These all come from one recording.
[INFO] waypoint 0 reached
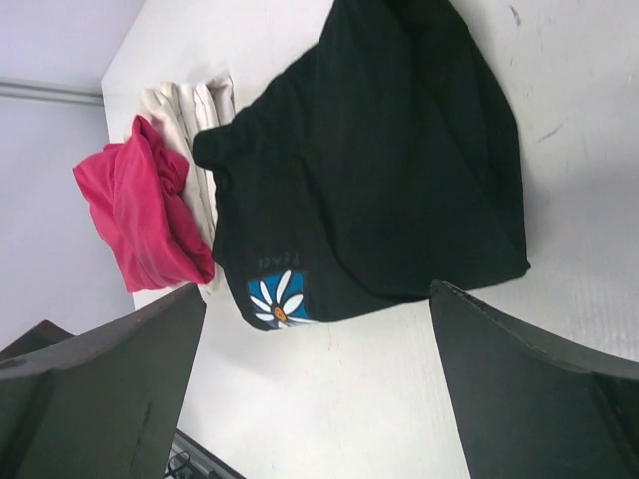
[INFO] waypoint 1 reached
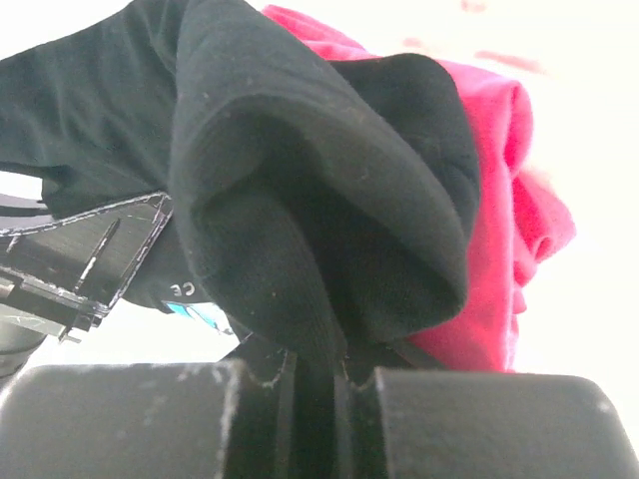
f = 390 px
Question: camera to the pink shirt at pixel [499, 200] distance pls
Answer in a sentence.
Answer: Relative to the camera, the pink shirt at pixel [499, 200] sits at a depth of 11.3 cm.

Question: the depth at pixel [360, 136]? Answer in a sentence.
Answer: The z-distance from the camera to pixel [360, 136] is 7.7 cm.

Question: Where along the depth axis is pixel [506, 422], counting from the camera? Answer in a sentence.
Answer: Pixel [506, 422] is at a depth of 3.1 cm.

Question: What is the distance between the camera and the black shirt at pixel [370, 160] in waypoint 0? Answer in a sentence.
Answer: From where the picture was taken, the black shirt at pixel [370, 160] in waypoint 0 is about 23.1 cm away.

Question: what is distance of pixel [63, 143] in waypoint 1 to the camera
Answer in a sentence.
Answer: From the lens, pixel [63, 143] in waypoint 1 is about 20.2 cm away.

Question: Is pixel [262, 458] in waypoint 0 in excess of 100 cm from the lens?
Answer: No.

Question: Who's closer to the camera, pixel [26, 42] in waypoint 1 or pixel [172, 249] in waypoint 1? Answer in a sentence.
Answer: Of pixel [172, 249] in waypoint 1 and pixel [26, 42] in waypoint 1, the one nearer the lens is pixel [172, 249] in waypoint 1.

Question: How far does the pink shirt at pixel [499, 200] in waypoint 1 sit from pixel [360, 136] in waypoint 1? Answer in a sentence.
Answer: Between pixel [360, 136] in waypoint 1 and the pink shirt at pixel [499, 200] in waypoint 1, the distance is 5.7 cm.

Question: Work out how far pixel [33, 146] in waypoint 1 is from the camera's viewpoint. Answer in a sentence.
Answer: The depth at pixel [33, 146] in waypoint 1 is 20.4 cm.

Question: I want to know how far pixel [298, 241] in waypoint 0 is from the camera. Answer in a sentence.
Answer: Looking through the camera, pixel [298, 241] in waypoint 0 is about 32.4 cm away.

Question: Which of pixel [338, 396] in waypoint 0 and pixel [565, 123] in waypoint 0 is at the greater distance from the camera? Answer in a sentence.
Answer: Between pixel [338, 396] in waypoint 0 and pixel [565, 123] in waypoint 0, the object deeper in the scene is pixel [338, 396] in waypoint 0.

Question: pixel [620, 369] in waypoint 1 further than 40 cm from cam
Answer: No.

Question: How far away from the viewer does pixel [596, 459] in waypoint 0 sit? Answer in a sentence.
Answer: Pixel [596, 459] in waypoint 0 appears at a camera distance of 6.4 cm.

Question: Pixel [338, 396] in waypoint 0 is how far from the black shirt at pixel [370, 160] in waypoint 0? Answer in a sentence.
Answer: Going straight from the black shirt at pixel [370, 160] in waypoint 0 to pixel [338, 396] in waypoint 0 covers 22.9 cm.

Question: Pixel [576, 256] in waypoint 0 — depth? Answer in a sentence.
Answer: By my estimate, pixel [576, 256] in waypoint 0 is 20.1 cm from the camera.

